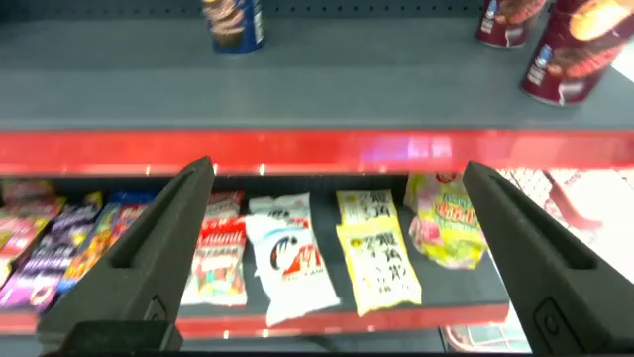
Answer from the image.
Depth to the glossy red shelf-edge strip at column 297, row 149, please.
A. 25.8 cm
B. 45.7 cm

A.

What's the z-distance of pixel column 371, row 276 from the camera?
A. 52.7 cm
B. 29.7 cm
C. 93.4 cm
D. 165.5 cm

A.

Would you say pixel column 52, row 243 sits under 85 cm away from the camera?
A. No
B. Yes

B.

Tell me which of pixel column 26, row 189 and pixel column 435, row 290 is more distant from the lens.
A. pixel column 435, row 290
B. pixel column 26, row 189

B.

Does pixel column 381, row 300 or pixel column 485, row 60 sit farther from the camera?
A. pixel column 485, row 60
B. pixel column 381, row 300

B.

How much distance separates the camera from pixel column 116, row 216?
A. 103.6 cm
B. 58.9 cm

B.

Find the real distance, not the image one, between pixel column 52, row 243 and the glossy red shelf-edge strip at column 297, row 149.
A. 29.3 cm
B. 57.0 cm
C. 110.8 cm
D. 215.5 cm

B.

